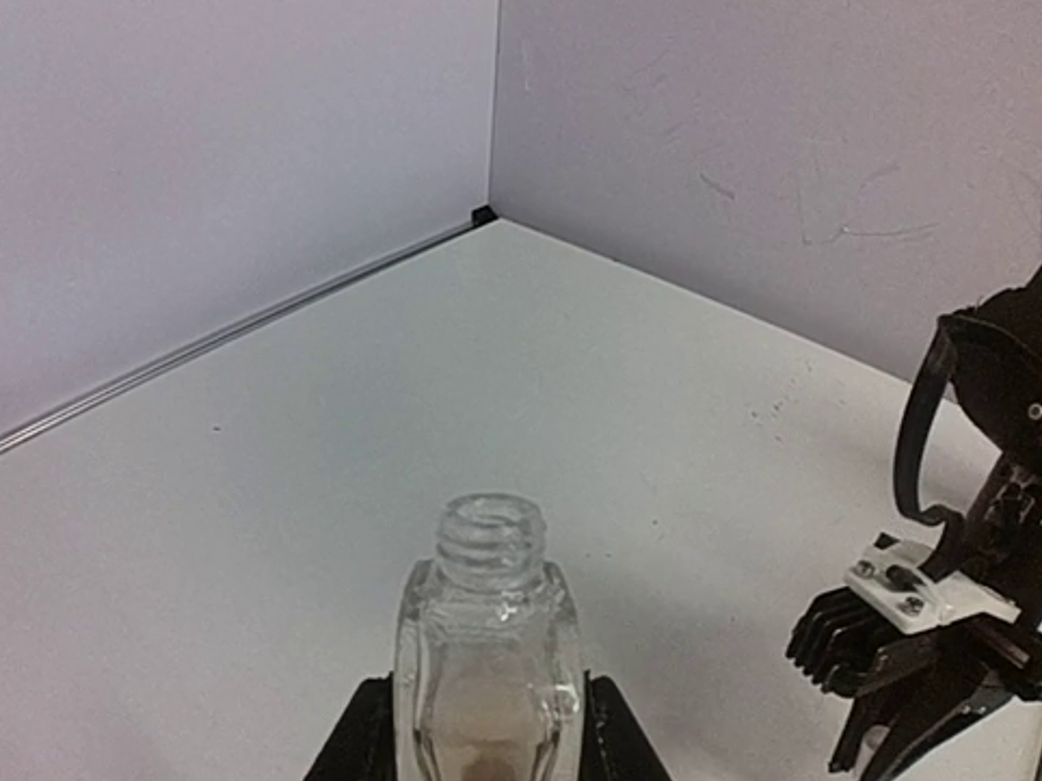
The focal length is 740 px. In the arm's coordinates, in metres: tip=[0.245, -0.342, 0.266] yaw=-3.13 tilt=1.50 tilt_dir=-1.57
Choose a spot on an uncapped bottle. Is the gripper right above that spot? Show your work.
Uncapped bottle: pixel (487, 669)
Where the gripper would land: (496, 703)
Error right in the image ≈ -0.002 m
Error up in the image ≈ -0.006 m (measured in the arm's xy plane; from this camera angle, the point appears above the landing spot)
Image right, in the arm's axes = (cos(yaw), sin(yaw)) = (cos(-3.13), sin(-3.13)) = (-1.000, -0.012)
Image up, in the arm's axes = (-sin(yaw), cos(yaw)) = (0.012, -1.000)
Move = error right × image right + error up × image up = -0.002 × (-1.000, -0.012) + (-0.006) × (0.012, -1.000) = (0.002, 0.006) m
Goal = tip + move = (0.245, -0.342) + (0.002, 0.006) = (0.247, -0.336) m
Length of the move = √(0.002² + 0.006²) = 0.006 m
Lined up (within 0.02 m)? 0.006 < 0.02, so yes
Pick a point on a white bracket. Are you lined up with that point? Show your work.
White bracket: pixel (896, 580)
Where the gripper would land: (496, 703)
Error right in the image ≈ 0.145 m
Error up in the image ≈ 0.092 m
Image right, in the arm's axes = (cos(yaw), sin(yaw)) = (cos(-3.13), sin(-3.13)) = (-1.000, -0.012)
Image up, in the arm's axes = (-sin(yaw), cos(yaw)) = (0.012, -1.000)
Move = error right × image right + error up × image up = 0.145 × (-1.000, -0.012) + 0.092 × (0.012, -1.000) = (-0.144, -0.094) m
Goal = tip + move = (0.245, -0.342) + (-0.144, -0.094) = (0.101, -0.436) m
Length of the move = √((-0.144)² + (-0.094)²) = 0.172 m
Lined up (within 0.02 m)? 0.172 ≥ 0.02, so no
